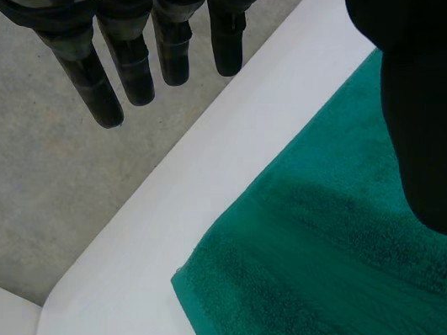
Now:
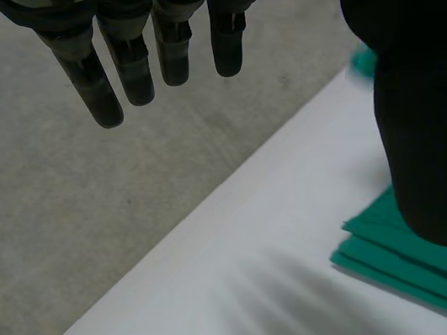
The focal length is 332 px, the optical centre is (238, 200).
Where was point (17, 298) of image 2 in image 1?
[21, 231]
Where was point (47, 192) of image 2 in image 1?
[32, 118]
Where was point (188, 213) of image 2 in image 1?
[184, 133]
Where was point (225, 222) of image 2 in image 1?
[225, 128]
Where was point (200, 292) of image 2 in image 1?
[209, 191]
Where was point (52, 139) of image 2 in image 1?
[27, 57]
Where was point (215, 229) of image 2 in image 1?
[216, 136]
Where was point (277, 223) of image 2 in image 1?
[283, 112]
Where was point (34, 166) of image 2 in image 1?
[13, 89]
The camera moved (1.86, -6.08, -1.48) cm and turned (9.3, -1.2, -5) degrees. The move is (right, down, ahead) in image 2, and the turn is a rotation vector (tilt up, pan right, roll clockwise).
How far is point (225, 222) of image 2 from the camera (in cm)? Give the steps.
In image 1: (225, 128)
Lens distortion: small
Without the rotation = (225, 128) rotated by (-9.3, 1.2, 5) degrees = (236, 182)
Shift in y = 182 − 222 = -40 px
Pixels from centre = 182 − 200 = -18 px
Depth = (focal length × move down − pixels from centre × move ahead) ÷ shift = (332 × (-6.08) − (-18) × (-1.48)) ÷ (-40) = (-2018.56 − 26.64) ÷ (-40) = -2045.2 ÷ (-40) = 51.1 cm
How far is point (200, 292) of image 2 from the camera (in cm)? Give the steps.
In image 1: (209, 191)
Lens distortion: small
Without the rotation = (209, 191) rotated by (-9.3, 1.2, 5) degrees = (214, 243)
Shift in y = 243 − 292 = -49 px
Pixels from centre = 243 − 200 = 43 px
Depth = (focal length × move down − pixels from centre × move ahead) ÷ shift = (332 × (-6.08) − 43 × (-1.48)) ÷ (-49) = (-2018.56 − (-63.64)) ÷ (-49) = -1954.92 ÷ (-49) = 39.9 cm
